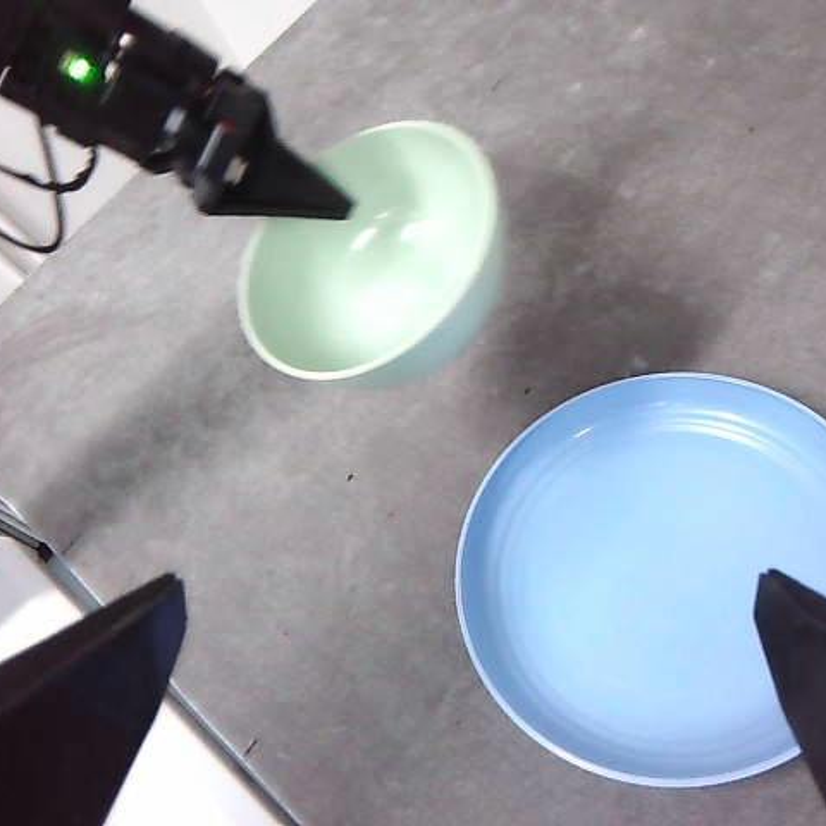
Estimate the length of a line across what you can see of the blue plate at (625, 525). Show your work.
Real span ≈ 19.7 cm
Edge pixels: (539, 743), (804, 408)
Apparent span = √((804 − 539)² + (743 − 408)²) = 427 px
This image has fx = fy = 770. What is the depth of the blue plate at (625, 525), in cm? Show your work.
Distance = focal length × real span / apparent span = 770 × 19.7 / 427 = 35.5 cm
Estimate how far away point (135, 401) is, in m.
0.59
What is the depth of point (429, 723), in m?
0.38
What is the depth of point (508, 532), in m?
0.41
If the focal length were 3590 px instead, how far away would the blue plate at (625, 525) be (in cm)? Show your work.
Distance = focal length × real span / apparent span = 3590 × 19.7 / 427 = 165.6 cm
